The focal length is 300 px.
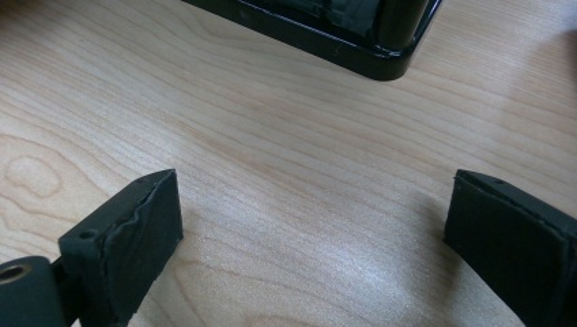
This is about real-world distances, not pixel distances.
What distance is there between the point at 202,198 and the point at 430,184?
0.264ft

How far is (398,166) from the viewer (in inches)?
4.24

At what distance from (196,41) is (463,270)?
142 mm

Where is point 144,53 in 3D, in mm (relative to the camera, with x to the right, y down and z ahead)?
(-66, -51, 136)

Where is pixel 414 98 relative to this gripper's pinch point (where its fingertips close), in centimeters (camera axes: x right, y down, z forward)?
(4.4, -3.3, 1.0)

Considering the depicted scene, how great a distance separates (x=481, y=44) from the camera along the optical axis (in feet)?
0.449

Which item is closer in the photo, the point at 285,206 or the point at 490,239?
the point at 490,239

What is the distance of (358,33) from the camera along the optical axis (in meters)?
0.123

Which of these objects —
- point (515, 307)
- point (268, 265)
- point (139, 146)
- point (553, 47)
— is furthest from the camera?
point (553, 47)

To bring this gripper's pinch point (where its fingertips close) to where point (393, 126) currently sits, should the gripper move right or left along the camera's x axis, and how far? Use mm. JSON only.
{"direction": "right", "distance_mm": 33}

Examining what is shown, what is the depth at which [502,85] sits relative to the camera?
125 millimetres

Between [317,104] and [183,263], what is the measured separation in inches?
3.04

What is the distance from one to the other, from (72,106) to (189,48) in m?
0.055

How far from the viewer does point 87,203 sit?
4.01 inches

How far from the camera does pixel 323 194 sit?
0.103m

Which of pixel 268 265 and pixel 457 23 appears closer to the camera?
pixel 268 265

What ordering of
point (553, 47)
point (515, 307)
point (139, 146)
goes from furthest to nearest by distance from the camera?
point (553, 47) → point (139, 146) → point (515, 307)

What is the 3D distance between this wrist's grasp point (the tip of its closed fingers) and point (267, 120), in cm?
2.9

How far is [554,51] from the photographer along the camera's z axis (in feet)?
0.440

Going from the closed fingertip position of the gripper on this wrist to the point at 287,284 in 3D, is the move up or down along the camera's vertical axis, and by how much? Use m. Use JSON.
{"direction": "down", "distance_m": 0.030}

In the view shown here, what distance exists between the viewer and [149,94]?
12.5 cm

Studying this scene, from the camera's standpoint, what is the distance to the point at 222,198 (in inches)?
4.04

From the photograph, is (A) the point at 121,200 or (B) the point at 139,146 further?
(B) the point at 139,146

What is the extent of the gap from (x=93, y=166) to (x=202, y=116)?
0.044 m

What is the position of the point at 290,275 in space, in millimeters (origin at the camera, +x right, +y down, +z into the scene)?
(1, 35, 91)

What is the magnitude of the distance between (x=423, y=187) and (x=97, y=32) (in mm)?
164

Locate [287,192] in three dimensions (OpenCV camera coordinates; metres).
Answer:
(0.000, 0.010, 0.103)
